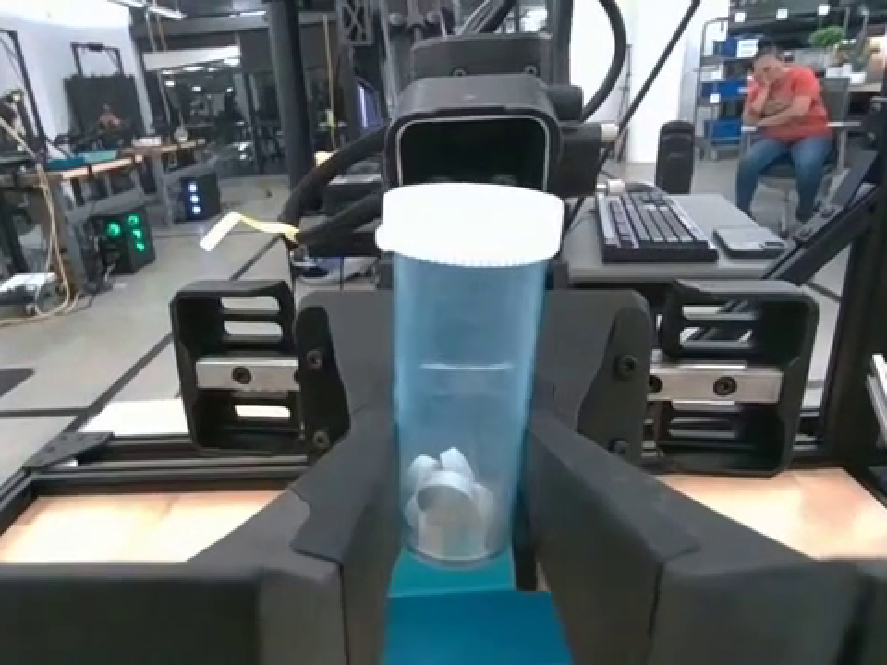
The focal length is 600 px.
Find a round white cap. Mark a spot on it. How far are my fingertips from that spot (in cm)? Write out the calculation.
Where the fingertips would meet: at (463, 443), depth ≈ 11.0 cm
Round white cap: at (470, 224), depth ≈ 8.2 cm
Forward = object depth − fingertip depth = 8.2 − 11.0 = -2.8 cm
Right of the fingertips ≈ -0.2 cm
Down from the fingertips ≈ -3.5 cm
Total distance = √(forward² + right² + down²) = √((-2.8)² + (-0.2)² + (-3.5)²) = 4.5 cm
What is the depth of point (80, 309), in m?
3.876
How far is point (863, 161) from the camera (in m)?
0.424
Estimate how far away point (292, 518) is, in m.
0.068
